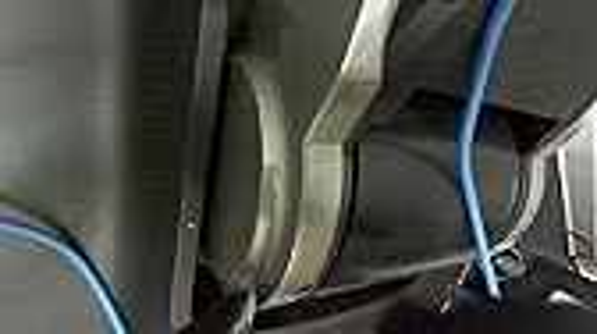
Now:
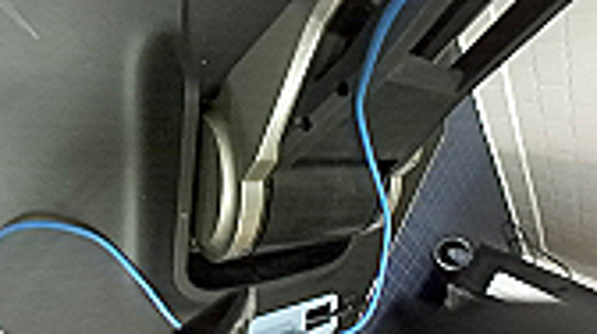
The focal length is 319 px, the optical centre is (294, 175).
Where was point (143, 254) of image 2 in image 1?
[126, 277]
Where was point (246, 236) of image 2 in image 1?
[299, 281]
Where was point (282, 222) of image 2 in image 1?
[363, 256]
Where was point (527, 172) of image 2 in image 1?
out of view
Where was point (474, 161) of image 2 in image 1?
hidden
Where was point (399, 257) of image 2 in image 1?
hidden
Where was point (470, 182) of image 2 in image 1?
hidden
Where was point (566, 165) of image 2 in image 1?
out of view
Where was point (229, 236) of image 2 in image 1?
[266, 277]
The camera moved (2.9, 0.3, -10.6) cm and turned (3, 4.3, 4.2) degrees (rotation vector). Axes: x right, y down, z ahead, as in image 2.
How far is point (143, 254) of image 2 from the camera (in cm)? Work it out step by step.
Match in image 1: (126, 277)
Lens distortion: small
With the camera's turn undone = (126, 277) rotated by (-3, -4.3, -4.2) degrees = (100, 315)
Shift in y = 315 − 254 = 61 px
Pixels from centre = 315 − 175 = 140 px
Depth = (focal length × move down − pixels from centre × move ahead) ÷ shift = (319 × 0.3 − 140 × (-10.6)) ÷ 61 = (95.7 − (-1484)) ÷ 61 = 1579.7 ÷ 61 = 25.9 cm
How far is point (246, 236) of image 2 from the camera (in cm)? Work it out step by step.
Match in image 1: (299, 281)
Lens distortion: small
With the camera's turn undone = (299, 281) rotated by (-3, -4.3, -4.2) degrees = (283, 300)
Shift in y = 300 − 236 = 64 px
Pixels from centre = 300 − 175 = 125 px
Depth = (focal length × move down − pixels from centre × move ahead) ÷ shift = (319 × 0.3 − 125 × (-10.6)) ÷ 64 = (95.7 − (-1325)) ÷ 64 = 1420.7 ÷ 64 = 22.2 cm
